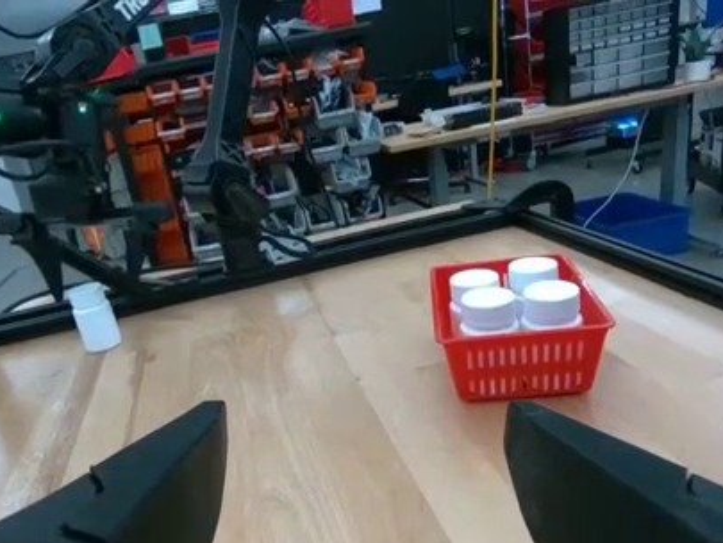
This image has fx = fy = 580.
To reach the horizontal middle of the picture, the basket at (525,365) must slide left.
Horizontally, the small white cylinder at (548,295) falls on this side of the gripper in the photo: right
